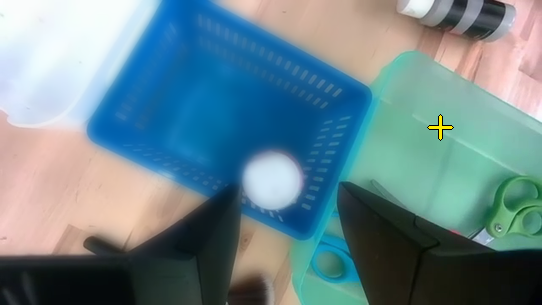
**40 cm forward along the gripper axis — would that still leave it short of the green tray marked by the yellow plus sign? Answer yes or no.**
no

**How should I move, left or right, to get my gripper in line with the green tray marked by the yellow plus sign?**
right

